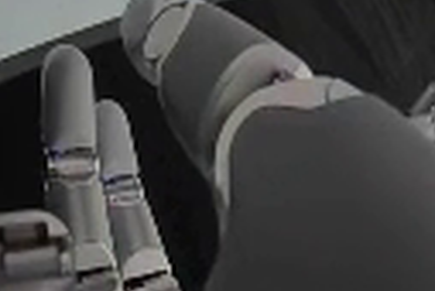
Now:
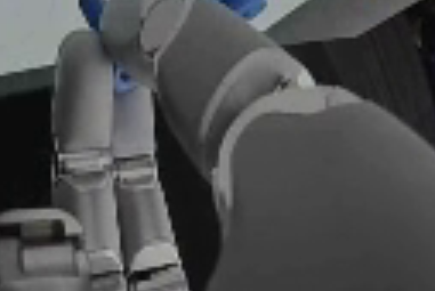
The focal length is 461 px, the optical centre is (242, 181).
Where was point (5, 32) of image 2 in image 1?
[43, 7]
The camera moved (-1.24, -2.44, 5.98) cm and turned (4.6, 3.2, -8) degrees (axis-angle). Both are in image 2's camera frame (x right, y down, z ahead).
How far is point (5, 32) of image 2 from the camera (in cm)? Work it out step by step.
Match in image 1: (43, 7)
Lens distortion: too large to triangulate
Depth by eye ~ 18.4 cm
